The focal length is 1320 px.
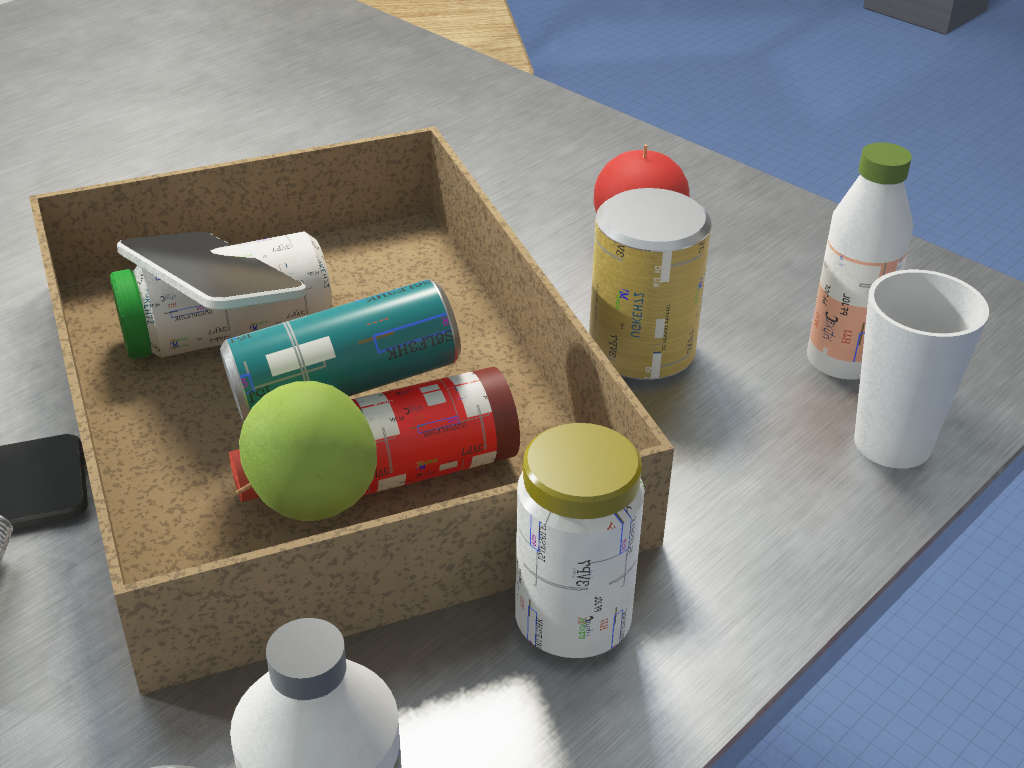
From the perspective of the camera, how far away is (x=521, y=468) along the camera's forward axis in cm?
81.2

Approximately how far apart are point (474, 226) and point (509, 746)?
0.421m

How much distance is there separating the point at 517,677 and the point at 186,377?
331 mm

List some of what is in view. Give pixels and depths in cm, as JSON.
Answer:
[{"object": "jar", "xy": [578, 539], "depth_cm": 63.7}, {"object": "phone", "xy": [210, 271], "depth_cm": 84.2}]

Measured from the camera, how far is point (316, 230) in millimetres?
1019

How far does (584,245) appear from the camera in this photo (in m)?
1.019

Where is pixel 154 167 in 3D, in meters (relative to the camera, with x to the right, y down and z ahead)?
(-0.300, -0.182, 1.106)

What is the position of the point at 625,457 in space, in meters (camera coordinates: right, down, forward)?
(0.056, 0.036, 0.648)

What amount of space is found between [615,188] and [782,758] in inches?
31.76

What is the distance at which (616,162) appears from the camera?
99.3cm

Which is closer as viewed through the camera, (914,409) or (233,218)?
(914,409)

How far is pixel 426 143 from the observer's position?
3.312 feet

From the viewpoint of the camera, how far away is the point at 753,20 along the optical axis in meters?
3.135

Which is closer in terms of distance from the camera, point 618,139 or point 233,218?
point 233,218

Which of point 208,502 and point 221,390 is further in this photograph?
point 221,390

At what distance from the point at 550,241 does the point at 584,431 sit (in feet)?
1.259

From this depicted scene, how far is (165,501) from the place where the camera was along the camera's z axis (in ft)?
2.577

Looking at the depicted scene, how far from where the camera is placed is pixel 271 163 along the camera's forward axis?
0.970 m
